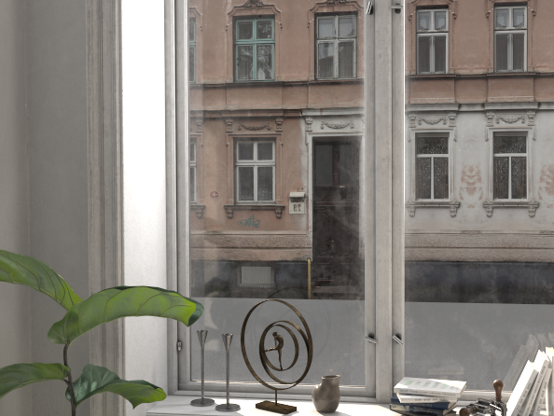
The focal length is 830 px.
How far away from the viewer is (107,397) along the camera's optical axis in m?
2.98

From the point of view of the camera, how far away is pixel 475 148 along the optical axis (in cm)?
321

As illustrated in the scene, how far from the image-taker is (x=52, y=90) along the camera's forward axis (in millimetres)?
2992

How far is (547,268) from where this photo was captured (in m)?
3.17

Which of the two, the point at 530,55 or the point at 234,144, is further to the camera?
the point at 234,144

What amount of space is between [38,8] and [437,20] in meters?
1.50

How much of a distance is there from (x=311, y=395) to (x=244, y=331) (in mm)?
372

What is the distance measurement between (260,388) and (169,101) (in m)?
1.23

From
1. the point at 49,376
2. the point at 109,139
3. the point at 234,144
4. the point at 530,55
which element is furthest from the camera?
the point at 234,144

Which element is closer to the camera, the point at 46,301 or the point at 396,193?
the point at 46,301

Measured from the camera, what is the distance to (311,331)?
3355mm

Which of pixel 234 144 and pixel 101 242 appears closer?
pixel 101 242

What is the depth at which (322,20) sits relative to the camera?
10.8 ft

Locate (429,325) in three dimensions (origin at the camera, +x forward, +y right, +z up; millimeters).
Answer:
(3264, 605, -468)

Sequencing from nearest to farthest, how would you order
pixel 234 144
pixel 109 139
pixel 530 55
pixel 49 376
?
pixel 49 376 < pixel 109 139 < pixel 530 55 < pixel 234 144

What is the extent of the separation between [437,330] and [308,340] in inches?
21.4

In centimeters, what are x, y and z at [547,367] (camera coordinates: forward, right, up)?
(294, 97, -57)

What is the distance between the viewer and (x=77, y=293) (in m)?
3.00

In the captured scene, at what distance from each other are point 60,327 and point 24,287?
594 mm

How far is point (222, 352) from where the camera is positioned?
3430mm

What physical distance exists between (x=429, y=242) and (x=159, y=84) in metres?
1.25

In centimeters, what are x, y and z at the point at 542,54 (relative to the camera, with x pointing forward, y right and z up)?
(315, 102, 59)

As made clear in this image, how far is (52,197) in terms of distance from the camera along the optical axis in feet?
9.86
